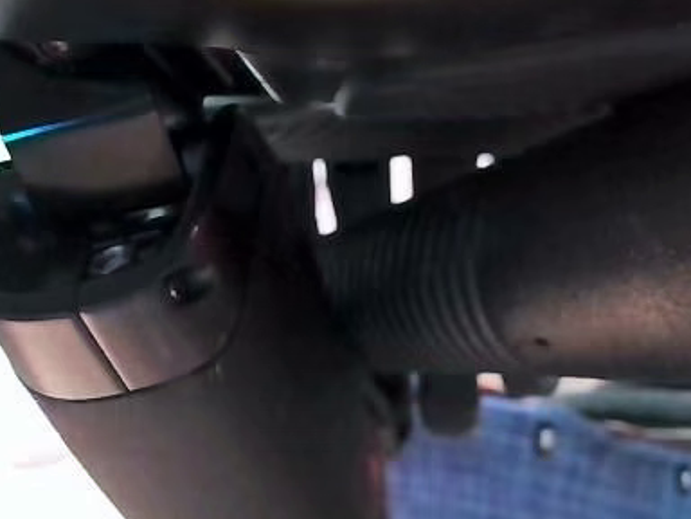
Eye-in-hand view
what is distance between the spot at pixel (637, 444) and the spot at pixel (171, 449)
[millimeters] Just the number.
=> 277
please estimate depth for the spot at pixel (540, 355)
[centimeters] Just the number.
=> 6.4
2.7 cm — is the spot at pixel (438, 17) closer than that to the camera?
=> no
